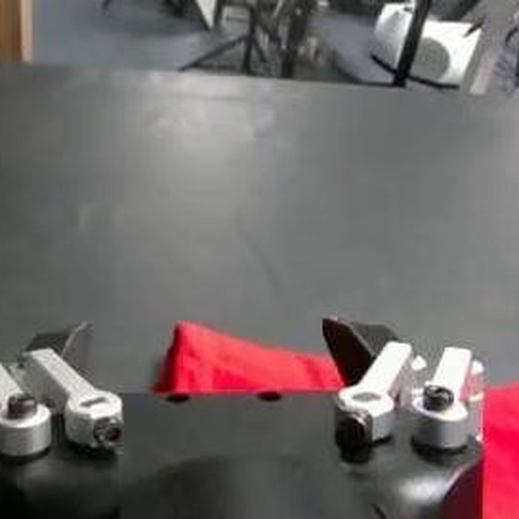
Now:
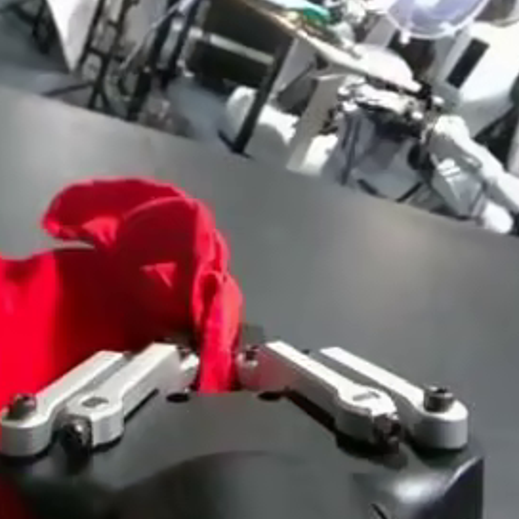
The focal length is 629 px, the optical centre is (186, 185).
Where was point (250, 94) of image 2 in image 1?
[401, 10]
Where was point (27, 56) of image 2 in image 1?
[165, 24]
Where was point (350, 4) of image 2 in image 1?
out of view
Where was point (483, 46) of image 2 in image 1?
out of view
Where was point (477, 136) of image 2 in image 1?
out of view
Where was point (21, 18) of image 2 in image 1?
out of view
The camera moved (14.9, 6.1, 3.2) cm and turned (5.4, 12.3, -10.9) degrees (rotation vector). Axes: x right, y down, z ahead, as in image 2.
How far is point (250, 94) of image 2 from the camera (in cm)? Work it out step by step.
In image 1: (401, 10)
Lens distortion: small
With the camera's turn undone = (401, 10) rotated by (-5.4, -12.3, 10.9) degrees = (278, 108)
Parallax in x = 278 - 250 = 28 px
Pixels from centre = 278 - 186 = 92 px
Depth = (focal length * move right - pixels from centre * move ahead) / parallax = (629 * 14.9 - 92 * 3.2) / 28 = (9372.1 - 294.4) / 28 = 9077.7 / 28 = 324.2 cm
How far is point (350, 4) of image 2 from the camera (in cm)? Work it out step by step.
In image 1: out of view, so can't triangulate
Depth by eye: about 262.3 cm
